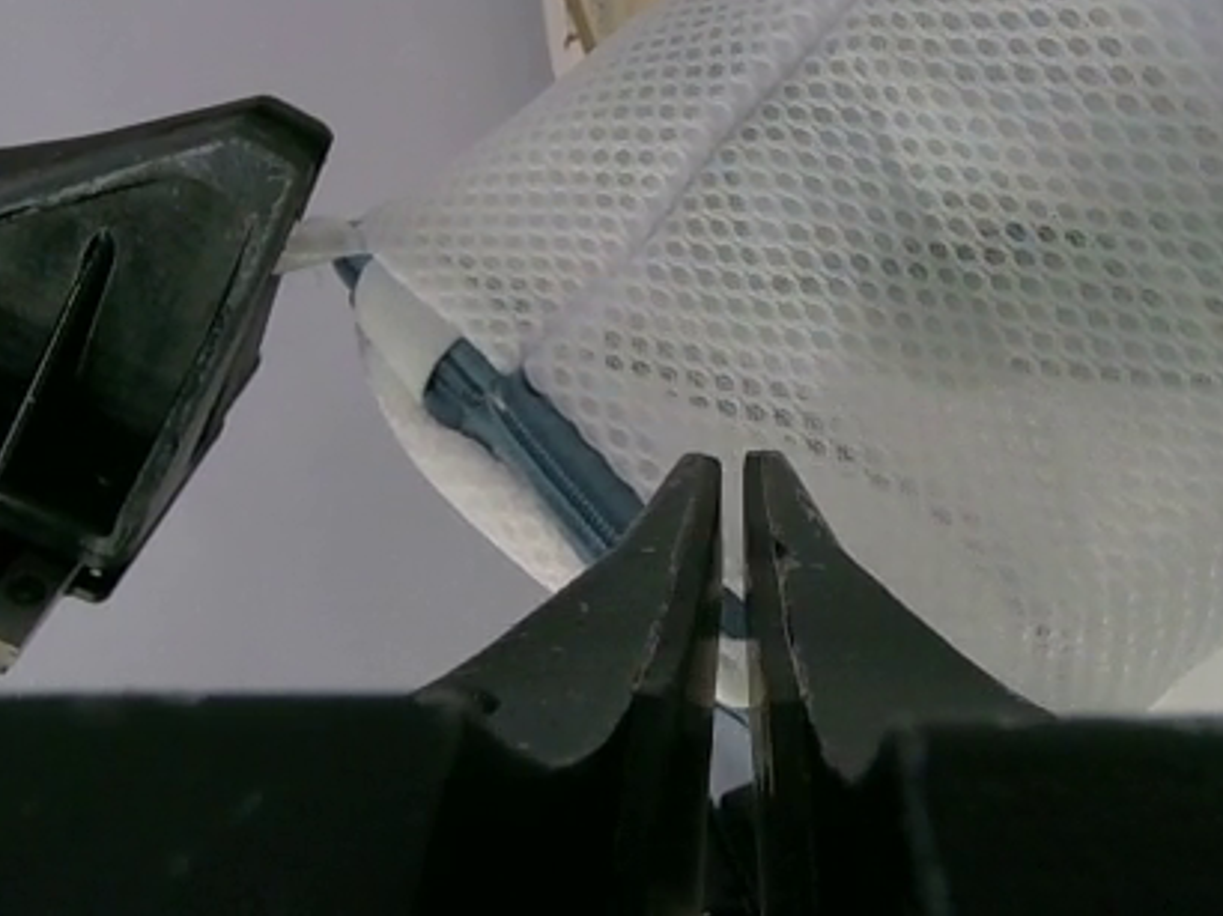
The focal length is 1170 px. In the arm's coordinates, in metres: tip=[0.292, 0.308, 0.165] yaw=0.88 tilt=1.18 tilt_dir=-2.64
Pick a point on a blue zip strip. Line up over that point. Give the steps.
Blue zip strip: pixel (508, 434)
Spot straight below the gripper: (1061, 381)
Gap right in the image ≈ -0.030 m
Gap up in the image ≈ -0.008 m
Image right, in the arm's axes = (cos(yaw), sin(yaw)) = (cos(0.88), sin(0.88)) = (0.637, 0.771)
Image up, in the arm's axes = (-sin(yaw), cos(yaw)) = (-0.771, 0.637)
Move = gap right · image right + gap up · image up = -0.030 · (0.637, 0.771) + (-0.008) · (-0.771, 0.637) = (-0.013, -0.028) m
New position = tip + move = (0.292, 0.308) + (-0.013, -0.028) = (0.279, 0.280) m
Length of the move = √((-0.013)² + (-0.028)²) = 0.031 m
Lined up already (within 0.02 m)? 0.031 ≥ 0.02, so no
